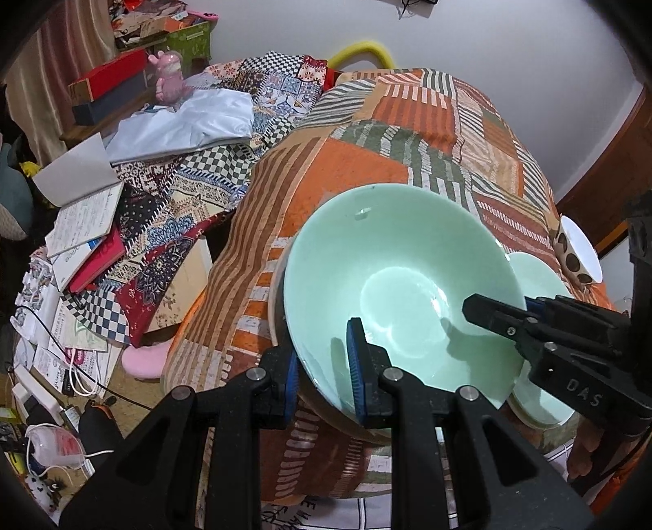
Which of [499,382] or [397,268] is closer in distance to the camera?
[499,382]

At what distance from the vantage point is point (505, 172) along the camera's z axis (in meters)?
0.421

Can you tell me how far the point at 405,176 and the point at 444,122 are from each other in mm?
271

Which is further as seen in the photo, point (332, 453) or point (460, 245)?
point (460, 245)

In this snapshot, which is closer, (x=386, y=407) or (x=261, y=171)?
(x=386, y=407)

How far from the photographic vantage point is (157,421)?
5.0 cm

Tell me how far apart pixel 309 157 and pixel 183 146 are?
34.5 cm

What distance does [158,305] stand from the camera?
283 millimetres

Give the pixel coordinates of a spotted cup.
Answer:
(578, 253)

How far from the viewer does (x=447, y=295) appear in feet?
0.545

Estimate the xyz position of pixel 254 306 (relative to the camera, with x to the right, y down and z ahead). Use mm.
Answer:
(-50, 30, 168)

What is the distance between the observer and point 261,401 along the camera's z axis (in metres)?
0.069

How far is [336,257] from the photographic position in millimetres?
145

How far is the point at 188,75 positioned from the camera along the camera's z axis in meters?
0.752

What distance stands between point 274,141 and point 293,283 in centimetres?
55.2

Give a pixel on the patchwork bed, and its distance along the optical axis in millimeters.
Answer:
(367, 135), 342 millimeters

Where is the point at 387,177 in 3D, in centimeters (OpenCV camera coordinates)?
(7.3, -10.3, 28.2)

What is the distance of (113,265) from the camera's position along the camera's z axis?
33.1cm

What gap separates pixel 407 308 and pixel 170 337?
0.322 meters
